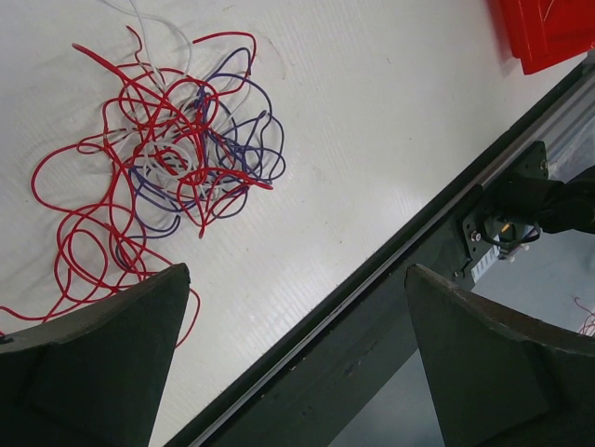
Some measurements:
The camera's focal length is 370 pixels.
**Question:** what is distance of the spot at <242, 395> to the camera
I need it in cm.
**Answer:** 35.6 cm.

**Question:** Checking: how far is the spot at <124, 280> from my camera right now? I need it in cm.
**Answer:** 26.9 cm.

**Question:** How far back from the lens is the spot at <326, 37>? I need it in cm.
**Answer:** 31.3 cm.

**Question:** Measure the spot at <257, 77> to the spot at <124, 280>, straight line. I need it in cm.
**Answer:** 18.6 cm.

